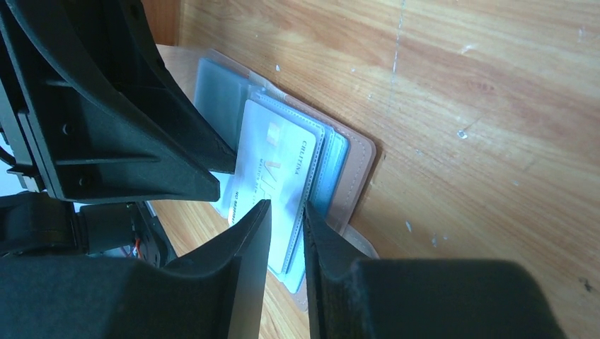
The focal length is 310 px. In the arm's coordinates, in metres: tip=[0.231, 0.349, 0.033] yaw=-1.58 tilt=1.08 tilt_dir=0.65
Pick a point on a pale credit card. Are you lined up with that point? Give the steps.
Pale credit card: at (276, 150)
Going straight down, the gripper lands at: (295, 205)
Offset right in the picture ≈ -0.012 m
Offset up in the picture ≈ 0.028 m
Picture right, in the arm's axes = (cos(yaw), sin(yaw)) = (cos(-1.58), sin(-1.58)) = (-0.009, -1.000)
Picture up, in the arm's axes = (-sin(yaw), cos(yaw)) = (1.000, -0.009)
Move = offset right · picture right + offset up · picture up = -0.012 · (-0.009, -1.000) + 0.028 · (1.000, -0.009) = (0.028, 0.012) m
New position = tip + move = (0.231, 0.349) + (0.028, 0.012) = (0.259, 0.361) m
Length of the move = √(0.028² + 0.012²) = 0.030 m
Lined up (within 0.02 m)? 0.030 ≥ 0.02, so no
